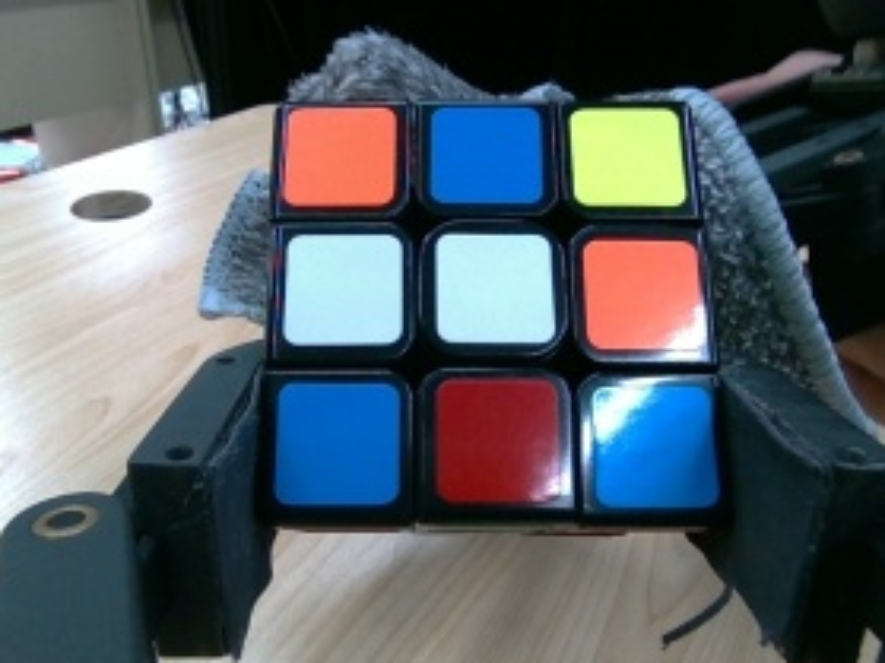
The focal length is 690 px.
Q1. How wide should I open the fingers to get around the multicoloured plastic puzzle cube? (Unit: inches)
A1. I'd put it at 2.3 inches.

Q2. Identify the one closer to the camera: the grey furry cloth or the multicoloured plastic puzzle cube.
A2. The multicoloured plastic puzzle cube sits closer.

